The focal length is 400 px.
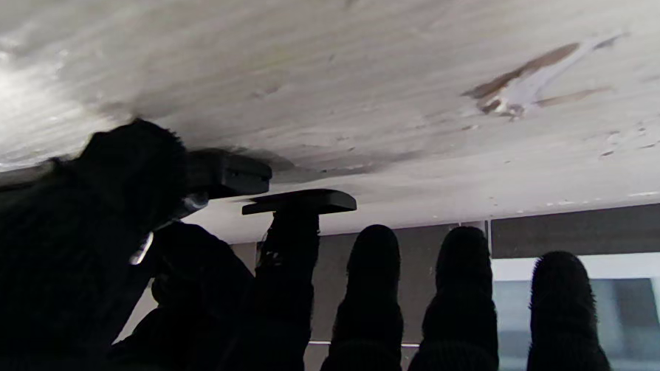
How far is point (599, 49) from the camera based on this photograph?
0.08 m

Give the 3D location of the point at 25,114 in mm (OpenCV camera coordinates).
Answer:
(-72, -17, 94)

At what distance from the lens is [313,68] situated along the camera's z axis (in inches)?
3.12

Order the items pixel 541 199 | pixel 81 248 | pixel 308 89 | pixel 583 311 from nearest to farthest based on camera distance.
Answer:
pixel 81 248, pixel 308 89, pixel 583 311, pixel 541 199

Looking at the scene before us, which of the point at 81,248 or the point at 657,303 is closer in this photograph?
the point at 81,248

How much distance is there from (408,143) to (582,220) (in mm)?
450

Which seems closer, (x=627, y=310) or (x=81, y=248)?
(x=81, y=248)

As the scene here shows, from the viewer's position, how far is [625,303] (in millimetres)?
459

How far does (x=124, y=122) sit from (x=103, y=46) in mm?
36

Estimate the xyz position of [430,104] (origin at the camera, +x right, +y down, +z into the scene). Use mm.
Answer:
(26, -21, 101)

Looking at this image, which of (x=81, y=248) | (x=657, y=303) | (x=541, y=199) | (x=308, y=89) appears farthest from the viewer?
(x=657, y=303)

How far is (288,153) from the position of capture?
139 mm

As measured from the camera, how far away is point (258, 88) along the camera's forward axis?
0.286ft

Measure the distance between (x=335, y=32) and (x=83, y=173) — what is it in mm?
50

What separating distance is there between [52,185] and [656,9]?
105 millimetres

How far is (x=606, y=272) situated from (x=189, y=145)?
1.695 feet

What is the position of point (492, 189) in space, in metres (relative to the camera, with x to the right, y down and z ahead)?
(0.097, 0.002, 0.239)

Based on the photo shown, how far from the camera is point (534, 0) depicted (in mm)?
61

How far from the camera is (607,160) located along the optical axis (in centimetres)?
17.7

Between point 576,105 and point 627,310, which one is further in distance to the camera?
point 627,310

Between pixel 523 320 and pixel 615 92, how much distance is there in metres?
0.48

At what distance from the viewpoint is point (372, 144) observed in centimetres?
13.4

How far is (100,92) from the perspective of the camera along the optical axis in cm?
8.5
